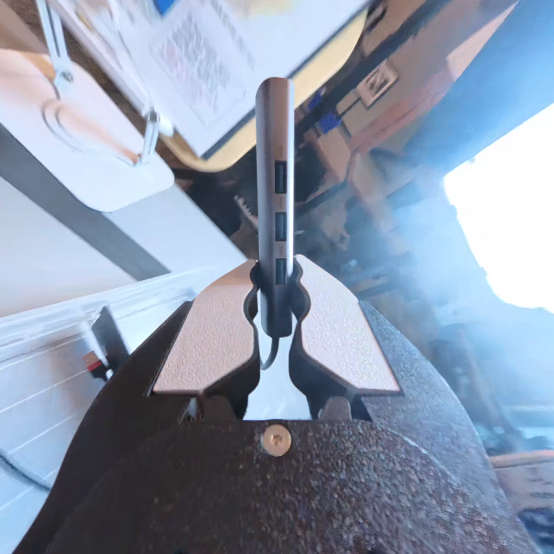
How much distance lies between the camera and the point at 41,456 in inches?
8.11

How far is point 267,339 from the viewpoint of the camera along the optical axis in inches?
16.75

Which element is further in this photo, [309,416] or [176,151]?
[309,416]

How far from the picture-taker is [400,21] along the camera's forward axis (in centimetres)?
200.9

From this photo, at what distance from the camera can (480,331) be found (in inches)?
83.01

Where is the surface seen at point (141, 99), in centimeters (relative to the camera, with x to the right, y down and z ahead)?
(-13.0, -17.1, 22.4)

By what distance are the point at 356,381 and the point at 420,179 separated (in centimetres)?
39.7

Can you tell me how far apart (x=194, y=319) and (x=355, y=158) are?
6.330 feet

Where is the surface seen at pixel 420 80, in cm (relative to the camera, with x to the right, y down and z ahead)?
(113.5, -155.3, 183.4)

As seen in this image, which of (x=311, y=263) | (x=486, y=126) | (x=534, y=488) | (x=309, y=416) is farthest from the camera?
(x=534, y=488)

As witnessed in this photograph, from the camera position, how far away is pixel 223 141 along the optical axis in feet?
0.83

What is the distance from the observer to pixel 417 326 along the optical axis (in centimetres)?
390.9

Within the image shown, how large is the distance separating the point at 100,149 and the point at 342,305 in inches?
16.69

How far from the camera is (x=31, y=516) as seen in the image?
0.627ft

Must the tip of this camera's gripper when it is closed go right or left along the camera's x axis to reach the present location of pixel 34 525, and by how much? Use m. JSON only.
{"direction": "left", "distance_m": 0.043}

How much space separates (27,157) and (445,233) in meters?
0.57

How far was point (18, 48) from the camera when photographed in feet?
1.03

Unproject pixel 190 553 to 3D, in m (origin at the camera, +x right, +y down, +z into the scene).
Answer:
(-0.014, 0.043, 0.036)

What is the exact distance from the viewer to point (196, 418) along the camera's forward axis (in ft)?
0.20

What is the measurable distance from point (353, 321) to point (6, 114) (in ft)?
1.46

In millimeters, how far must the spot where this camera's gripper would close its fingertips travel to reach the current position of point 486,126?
272

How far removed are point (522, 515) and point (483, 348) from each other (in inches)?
145.41

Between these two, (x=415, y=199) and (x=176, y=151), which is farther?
(x=415, y=199)

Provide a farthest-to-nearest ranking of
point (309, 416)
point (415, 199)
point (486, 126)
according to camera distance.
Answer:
1. point (309, 416)
2. point (415, 199)
3. point (486, 126)

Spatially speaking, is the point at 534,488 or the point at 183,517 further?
the point at 534,488

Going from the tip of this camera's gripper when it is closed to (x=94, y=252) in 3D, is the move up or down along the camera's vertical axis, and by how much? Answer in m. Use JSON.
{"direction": "up", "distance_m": 0.023}

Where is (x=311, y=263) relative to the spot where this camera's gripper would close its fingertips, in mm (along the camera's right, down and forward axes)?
(18, 1, -25)
